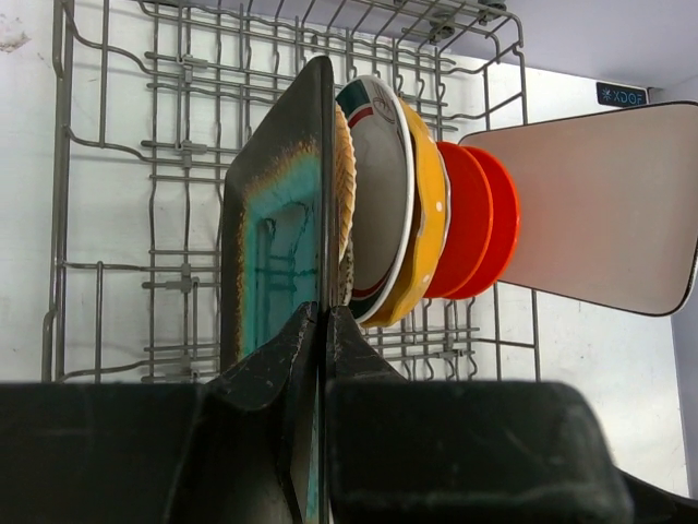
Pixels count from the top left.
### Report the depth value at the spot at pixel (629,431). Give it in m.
Approx. 0.601 meters

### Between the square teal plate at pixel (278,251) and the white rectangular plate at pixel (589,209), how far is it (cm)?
Approx. 28.0 centimeters

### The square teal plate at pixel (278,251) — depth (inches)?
Approx. 8.0 inches

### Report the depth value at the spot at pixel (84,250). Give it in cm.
Approx. 37.6 centimeters

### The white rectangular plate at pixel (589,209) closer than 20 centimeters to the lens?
No

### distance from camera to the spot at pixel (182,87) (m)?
Approx. 0.407 meters

